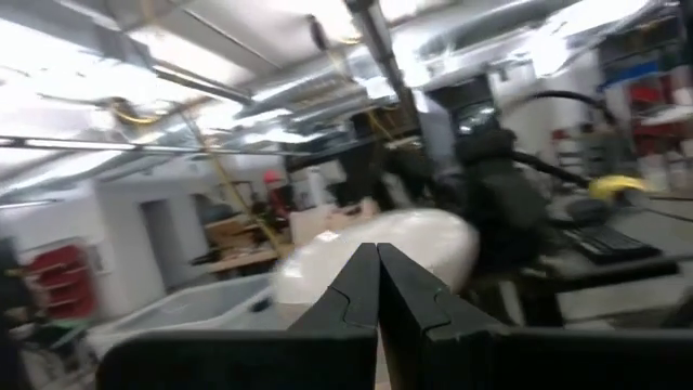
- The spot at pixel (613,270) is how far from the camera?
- Approximately 34 in.
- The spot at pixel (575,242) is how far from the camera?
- Approximately 41 in.
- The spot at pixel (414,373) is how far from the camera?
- Approximately 3 in.
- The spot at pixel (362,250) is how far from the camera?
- Approximately 4 in.
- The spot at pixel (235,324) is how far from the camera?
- Approximately 29 in.
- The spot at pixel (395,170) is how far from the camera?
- Approximately 12 in.
